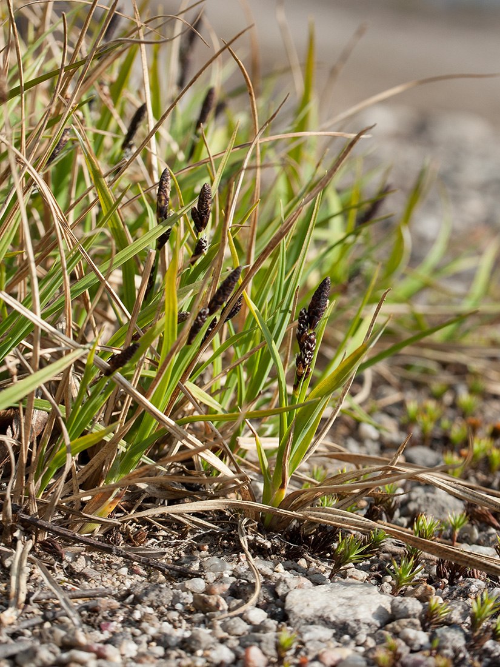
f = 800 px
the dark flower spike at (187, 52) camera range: 30.0 centimeters
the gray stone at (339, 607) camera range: 20.5 centimeters
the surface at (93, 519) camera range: 20.8 centimeters
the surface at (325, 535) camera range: 22.7 centimeters
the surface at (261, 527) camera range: 22.7 centimeters
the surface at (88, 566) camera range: 20.8 centimeters
